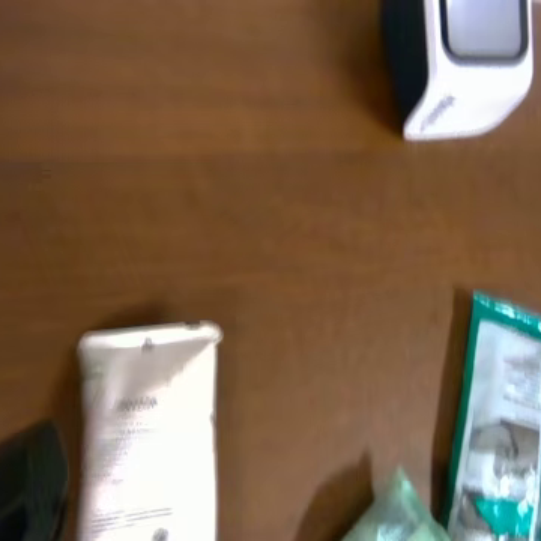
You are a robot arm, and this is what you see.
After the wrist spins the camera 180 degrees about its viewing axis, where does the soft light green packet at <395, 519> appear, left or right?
left
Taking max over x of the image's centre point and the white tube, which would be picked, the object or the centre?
the centre
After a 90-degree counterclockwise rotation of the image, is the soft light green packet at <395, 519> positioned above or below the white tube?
above
